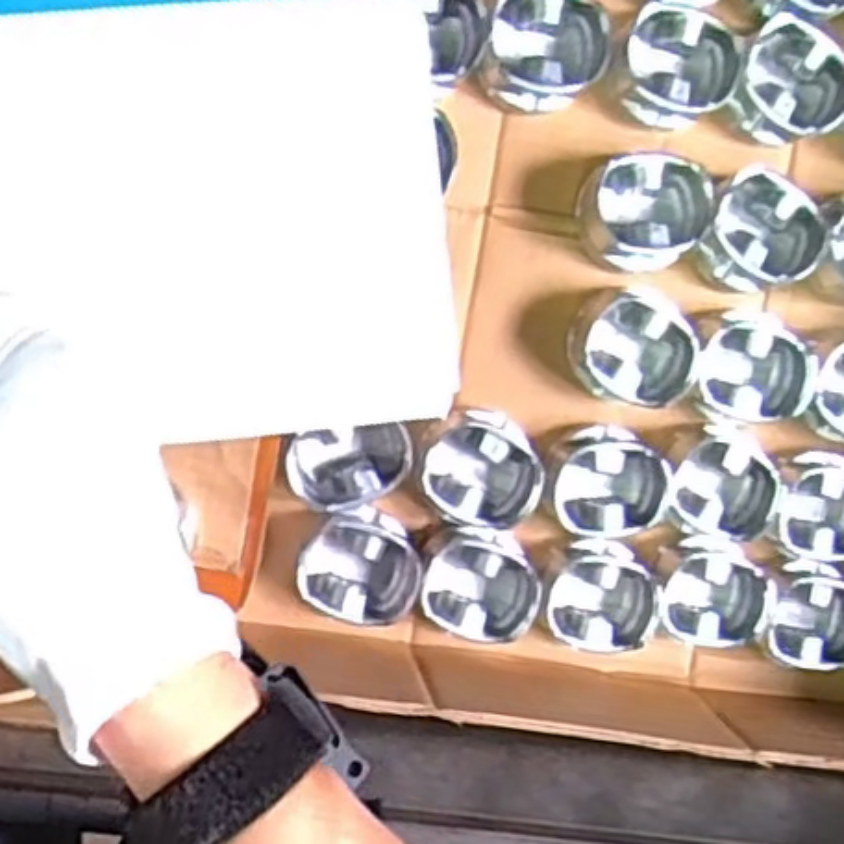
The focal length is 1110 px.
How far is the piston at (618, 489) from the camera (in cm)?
72.5
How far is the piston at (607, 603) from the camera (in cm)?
73.5
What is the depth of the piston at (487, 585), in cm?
72.6
